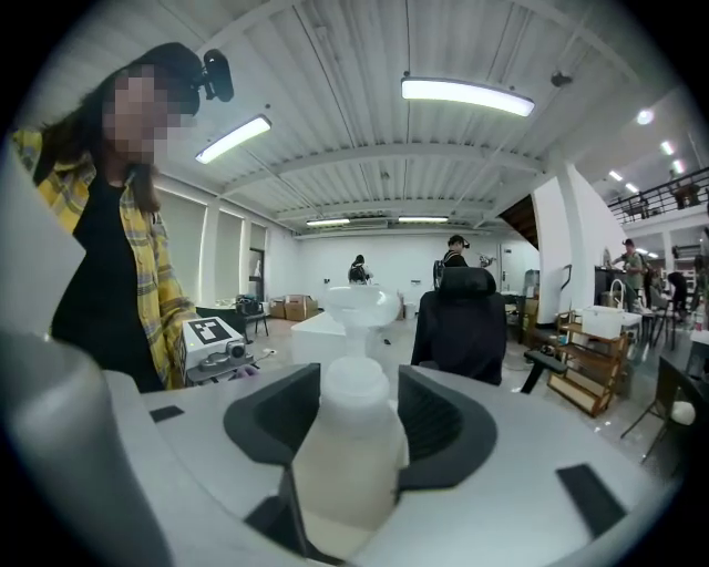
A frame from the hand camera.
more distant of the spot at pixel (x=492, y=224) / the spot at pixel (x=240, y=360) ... the spot at pixel (x=492, y=224)
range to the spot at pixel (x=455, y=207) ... 3.29 meters
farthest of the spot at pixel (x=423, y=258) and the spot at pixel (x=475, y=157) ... the spot at pixel (x=423, y=258)
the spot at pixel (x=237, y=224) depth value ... 3.64 meters
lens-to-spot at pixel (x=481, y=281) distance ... 0.84 meters
